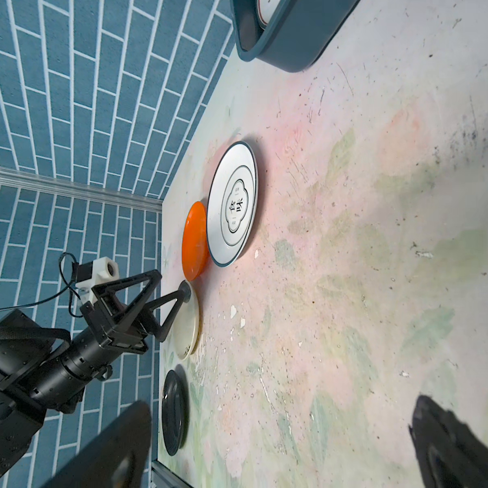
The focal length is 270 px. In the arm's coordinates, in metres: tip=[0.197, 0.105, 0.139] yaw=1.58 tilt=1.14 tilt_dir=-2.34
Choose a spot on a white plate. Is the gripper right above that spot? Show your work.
White plate: at (233, 187)
Going straight down, the gripper lands at: (457, 373)
Gap right in the image ≈ -0.292 m
Gap up in the image ≈ 0.229 m
Image right, in the arm's axes = (cos(yaw), sin(yaw)) = (cos(1.58), sin(1.58)) = (-0.009, 1.000)
Image up, in the arm's axes = (-sin(yaw), cos(yaw)) = (-1.000, -0.009)
Move = gap right × image right + gap up × image up = -0.292 × (-0.009, 1.000) + 0.229 × (-1.000, -0.009) = (-0.226, -0.294) m
New position = tip + move = (0.197, 0.105) + (-0.226, -0.294) = (-0.029, -0.189) m
Distance to move = √((-0.226)² + (-0.294)²) = 0.371 m
Lined up (within 0.02 m)? 0.371 ≥ 0.02, so no
